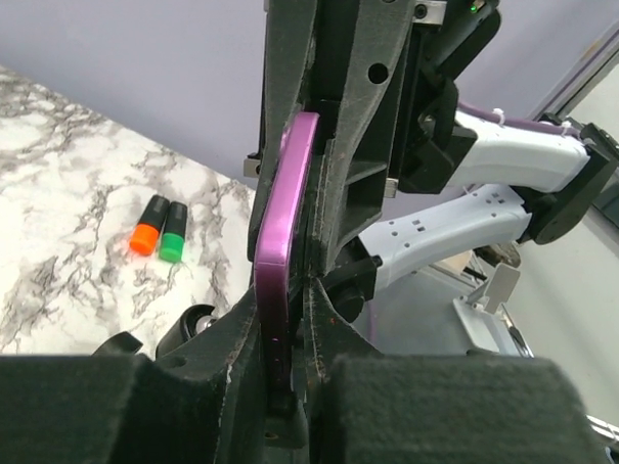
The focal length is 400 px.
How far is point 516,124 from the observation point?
1.234 feet

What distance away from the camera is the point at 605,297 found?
2066 mm

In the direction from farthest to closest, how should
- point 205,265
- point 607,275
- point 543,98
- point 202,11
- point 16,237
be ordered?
point 607,275
point 543,98
point 202,11
point 205,265
point 16,237

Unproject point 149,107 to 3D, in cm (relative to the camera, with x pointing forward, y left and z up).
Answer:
(63.5, 25.4, 19.8)

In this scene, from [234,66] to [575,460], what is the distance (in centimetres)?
64.7

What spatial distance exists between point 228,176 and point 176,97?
154mm

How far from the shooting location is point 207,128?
2.162 ft

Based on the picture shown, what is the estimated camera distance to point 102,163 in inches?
21.04

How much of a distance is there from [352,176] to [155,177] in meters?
0.48

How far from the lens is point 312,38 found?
162 millimetres

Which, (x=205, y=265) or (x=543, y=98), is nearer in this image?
(x=205, y=265)

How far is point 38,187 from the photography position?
0.45 m

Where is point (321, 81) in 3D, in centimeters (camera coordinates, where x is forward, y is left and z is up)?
(16.6, -0.5, 6.2)

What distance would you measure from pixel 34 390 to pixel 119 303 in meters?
0.41

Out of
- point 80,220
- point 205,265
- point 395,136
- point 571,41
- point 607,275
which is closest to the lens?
point 395,136

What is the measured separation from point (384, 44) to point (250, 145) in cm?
54.7

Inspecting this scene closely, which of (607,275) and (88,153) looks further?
(607,275)

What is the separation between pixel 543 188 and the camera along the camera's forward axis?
1.364ft

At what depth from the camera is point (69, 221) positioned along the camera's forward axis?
43.6 centimetres

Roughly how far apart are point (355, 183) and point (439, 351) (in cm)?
53.6

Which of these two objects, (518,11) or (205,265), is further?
(518,11)

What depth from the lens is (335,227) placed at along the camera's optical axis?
5.47 inches

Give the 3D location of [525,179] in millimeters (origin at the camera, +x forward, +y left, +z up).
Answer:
(394, -212, 52)
